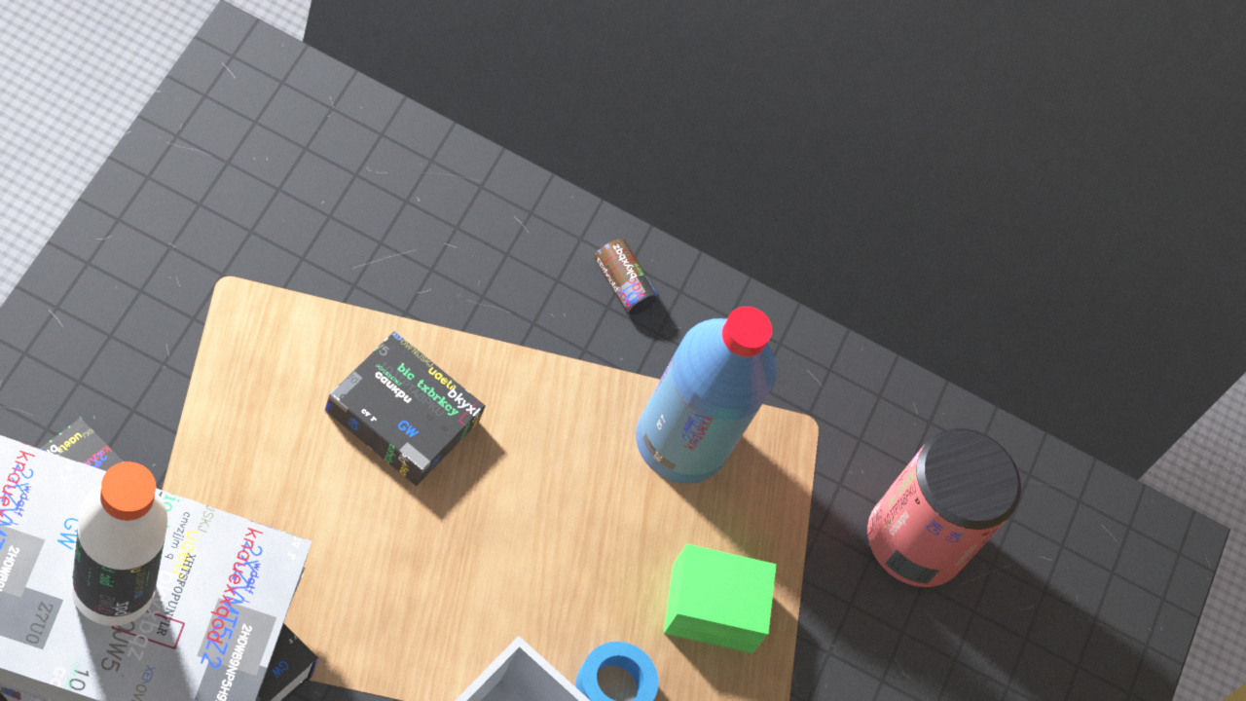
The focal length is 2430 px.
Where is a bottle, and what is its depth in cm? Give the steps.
Position in the image: (708, 396)
Endpoints: (667, 367), (753, 419)
Size in pixels = sqrt((753 - 667)**2 + (419 - 367)**2) = 100 px
Physical size ~ 6.6 cm
Depth = focal length * physical size / size in pixels = 2430 * 6.6 / 100 = 160.4 cm
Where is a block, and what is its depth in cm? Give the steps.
Position in the image: (719, 599)
Endpoints: (670, 587), (770, 610)
Size in pixels = sqrt((770 - 670)**2 + (610 - 587)**2) = 103 px
Physical size ~ 6.9 cm
Depth = focal length * physical size / size in pixels = 2430 * 6.9 / 103 = 162.8 cm
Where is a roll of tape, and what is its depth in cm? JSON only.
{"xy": [621, 659], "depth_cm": 160.2}
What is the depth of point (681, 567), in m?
1.62
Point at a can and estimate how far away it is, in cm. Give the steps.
Position in the image: (943, 507)
Endpoints: (903, 471), (983, 544)
Size in pixels = sqrt((983 - 903)**2 + (544 - 471)**2) = 108 px
Physical size ~ 7.2 cm
Depth = focal length * physical size / size in pixels = 2430 * 7.2 / 108 = 162.0 cm
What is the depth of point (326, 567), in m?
1.60
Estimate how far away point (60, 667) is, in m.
1.44
